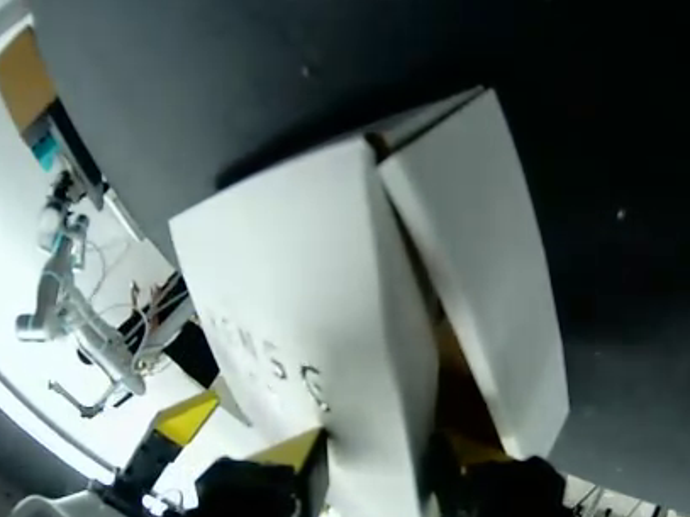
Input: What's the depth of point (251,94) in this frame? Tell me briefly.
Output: Depth: 0.130 metres.
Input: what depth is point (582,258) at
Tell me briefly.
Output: About 0.081 metres.
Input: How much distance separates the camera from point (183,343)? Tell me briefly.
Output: Around 1.830 metres.
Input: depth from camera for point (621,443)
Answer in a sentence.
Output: The depth is 0.112 metres.
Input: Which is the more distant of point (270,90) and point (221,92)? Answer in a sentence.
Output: It's point (221,92).
